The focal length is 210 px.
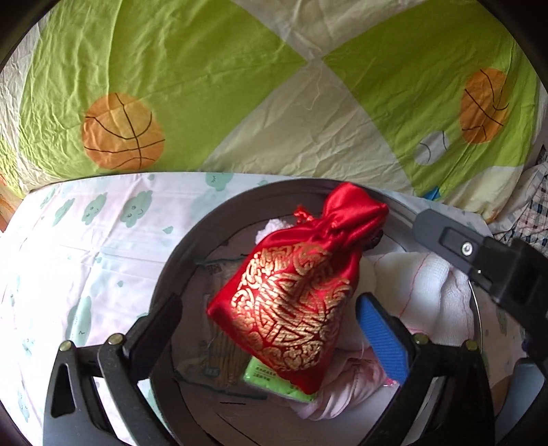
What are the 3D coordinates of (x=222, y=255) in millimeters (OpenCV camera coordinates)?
(-39, 18, 177)

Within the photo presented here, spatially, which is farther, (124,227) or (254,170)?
(254,170)

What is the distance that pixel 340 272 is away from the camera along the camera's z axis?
101 millimetres

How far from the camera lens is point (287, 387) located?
10.3cm

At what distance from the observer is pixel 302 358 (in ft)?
0.295

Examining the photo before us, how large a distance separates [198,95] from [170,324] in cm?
22.4

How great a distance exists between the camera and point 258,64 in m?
0.161

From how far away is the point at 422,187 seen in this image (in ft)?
0.954

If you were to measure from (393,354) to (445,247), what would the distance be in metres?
0.055

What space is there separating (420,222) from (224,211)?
137 millimetres

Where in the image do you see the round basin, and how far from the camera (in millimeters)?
(178, 261), 134 millimeters

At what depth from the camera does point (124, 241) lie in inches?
8.39

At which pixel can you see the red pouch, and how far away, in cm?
[291,295], 9.5 cm

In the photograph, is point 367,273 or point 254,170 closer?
point 367,273

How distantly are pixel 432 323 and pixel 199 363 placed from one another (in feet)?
0.540

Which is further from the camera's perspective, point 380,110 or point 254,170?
point 254,170

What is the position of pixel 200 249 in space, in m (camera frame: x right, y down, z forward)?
(-0.052, 0.012, 0.156)

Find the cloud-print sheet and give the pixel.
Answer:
(51, 261)

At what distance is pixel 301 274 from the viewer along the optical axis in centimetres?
9.6

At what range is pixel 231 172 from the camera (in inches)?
11.83
